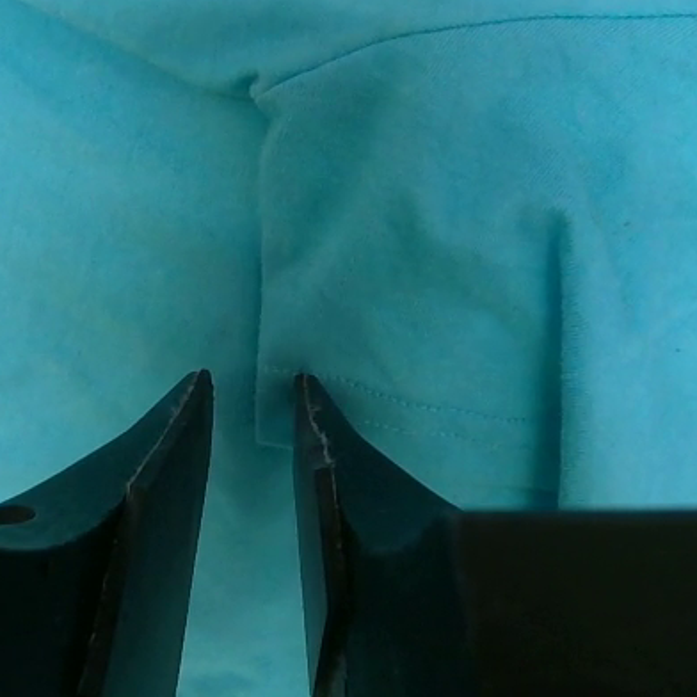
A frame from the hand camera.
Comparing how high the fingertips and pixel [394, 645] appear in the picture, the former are higher.
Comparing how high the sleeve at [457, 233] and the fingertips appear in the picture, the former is higher.
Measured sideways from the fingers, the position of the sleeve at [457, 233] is 3.8 centimeters to the right.
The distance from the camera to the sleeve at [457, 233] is 12.3 centimeters.
